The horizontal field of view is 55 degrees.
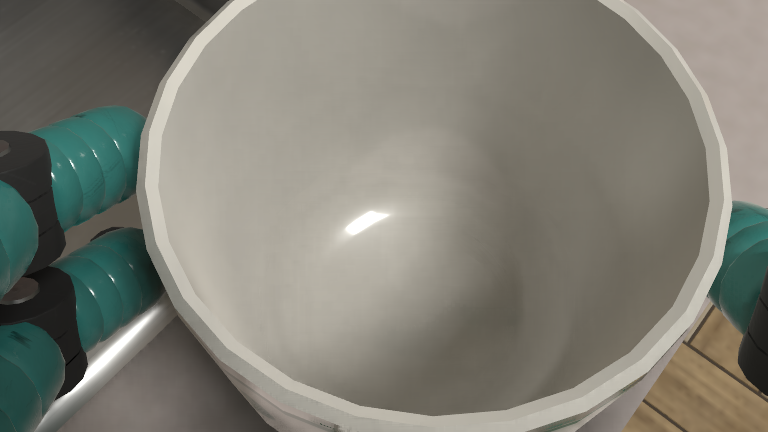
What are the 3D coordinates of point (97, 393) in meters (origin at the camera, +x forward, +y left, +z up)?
(0.160, 0.063, -0.039)

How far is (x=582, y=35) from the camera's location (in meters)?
0.126

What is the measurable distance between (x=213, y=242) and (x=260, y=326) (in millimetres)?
27

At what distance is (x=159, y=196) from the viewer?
0.101 metres

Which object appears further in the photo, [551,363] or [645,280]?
[551,363]

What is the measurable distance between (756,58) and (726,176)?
123 mm

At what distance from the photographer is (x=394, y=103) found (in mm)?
158

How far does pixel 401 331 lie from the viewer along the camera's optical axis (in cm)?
16.2

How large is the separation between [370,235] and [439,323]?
0.088ft

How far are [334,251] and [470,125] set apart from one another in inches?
1.68

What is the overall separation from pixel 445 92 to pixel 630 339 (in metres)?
0.067

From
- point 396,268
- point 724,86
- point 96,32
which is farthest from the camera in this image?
point 96,32

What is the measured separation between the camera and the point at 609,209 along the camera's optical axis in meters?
0.142

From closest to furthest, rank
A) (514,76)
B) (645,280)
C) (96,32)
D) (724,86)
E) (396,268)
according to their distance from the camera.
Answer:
1. (645,280)
2. (514,76)
3. (396,268)
4. (724,86)
5. (96,32)

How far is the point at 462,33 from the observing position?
0.140 meters

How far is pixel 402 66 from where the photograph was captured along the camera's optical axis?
0.488ft

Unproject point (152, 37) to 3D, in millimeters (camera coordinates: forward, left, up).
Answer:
(430, 136, 105)

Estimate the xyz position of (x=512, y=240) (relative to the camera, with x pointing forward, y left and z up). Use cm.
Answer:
(16.8, -3.0, -0.6)

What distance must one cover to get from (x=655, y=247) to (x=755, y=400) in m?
1.034

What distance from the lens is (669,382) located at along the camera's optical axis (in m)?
1.021

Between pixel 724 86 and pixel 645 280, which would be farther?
pixel 724 86

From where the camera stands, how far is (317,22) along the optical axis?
0.131m
